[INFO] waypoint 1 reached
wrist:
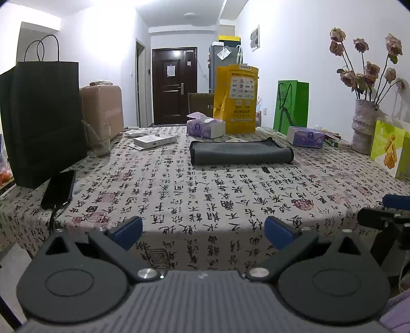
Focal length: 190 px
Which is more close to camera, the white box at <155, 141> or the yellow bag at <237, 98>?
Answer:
The white box
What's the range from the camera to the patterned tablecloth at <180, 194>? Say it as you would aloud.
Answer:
Three hundred fifty-nine millimetres
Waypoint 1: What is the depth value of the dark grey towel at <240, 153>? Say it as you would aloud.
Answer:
Five hundred millimetres
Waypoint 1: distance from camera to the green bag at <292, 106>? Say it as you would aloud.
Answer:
Seven hundred ninety millimetres
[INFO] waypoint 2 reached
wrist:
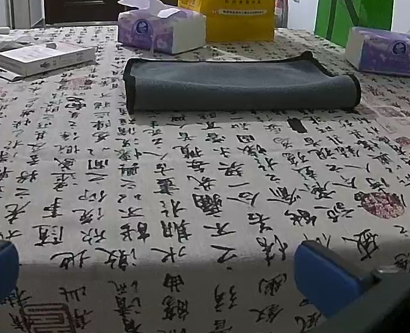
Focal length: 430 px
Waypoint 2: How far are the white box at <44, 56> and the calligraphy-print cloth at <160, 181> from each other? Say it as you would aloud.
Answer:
Three hundred sixty-eight millimetres
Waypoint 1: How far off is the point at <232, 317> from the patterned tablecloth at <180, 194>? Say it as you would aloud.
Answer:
Three hundred twenty-five millimetres
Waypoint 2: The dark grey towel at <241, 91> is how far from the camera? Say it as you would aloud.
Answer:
Four hundred ninety-six millimetres
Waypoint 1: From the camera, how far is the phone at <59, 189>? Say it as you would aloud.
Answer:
Three hundred thirty-five millimetres
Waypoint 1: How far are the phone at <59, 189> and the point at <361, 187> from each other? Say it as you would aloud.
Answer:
Seven hundred thirty millimetres
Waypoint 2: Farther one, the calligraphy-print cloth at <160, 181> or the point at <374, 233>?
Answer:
The calligraphy-print cloth at <160, 181>
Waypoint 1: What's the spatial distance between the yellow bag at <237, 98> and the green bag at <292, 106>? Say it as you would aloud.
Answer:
Two hundred seventy-three millimetres
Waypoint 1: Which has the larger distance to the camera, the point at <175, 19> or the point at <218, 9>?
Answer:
The point at <175, 19>
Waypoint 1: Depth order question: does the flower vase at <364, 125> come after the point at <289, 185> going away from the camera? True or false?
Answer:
True
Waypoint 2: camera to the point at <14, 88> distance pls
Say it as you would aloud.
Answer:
Five hundred forty-two millimetres
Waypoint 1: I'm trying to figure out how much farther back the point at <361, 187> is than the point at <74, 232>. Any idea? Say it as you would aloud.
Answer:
One hundred eleven millimetres
